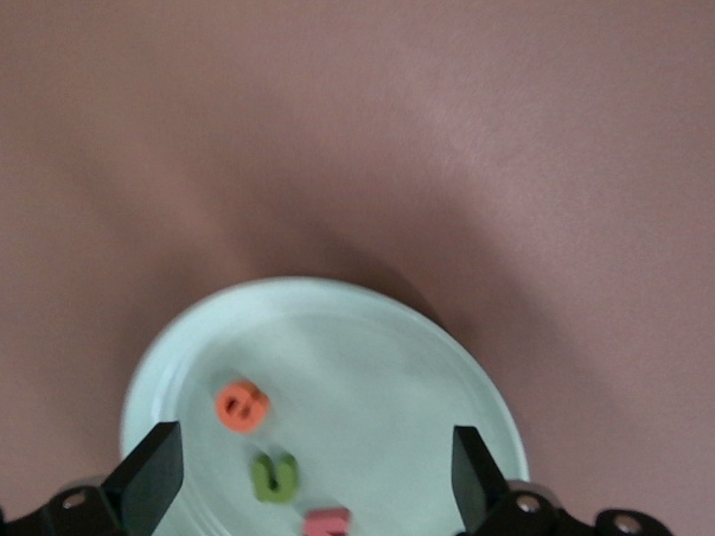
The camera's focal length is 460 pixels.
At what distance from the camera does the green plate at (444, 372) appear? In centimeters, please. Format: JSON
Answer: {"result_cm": 21.5}
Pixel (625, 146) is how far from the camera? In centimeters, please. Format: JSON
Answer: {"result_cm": 19.4}
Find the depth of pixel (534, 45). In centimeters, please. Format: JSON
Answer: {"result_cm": 19.4}
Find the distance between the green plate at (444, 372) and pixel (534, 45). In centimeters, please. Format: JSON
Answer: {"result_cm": 14.9}
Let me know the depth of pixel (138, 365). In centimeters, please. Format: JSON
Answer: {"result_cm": 25.4}
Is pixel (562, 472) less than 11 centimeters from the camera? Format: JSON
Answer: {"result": false}
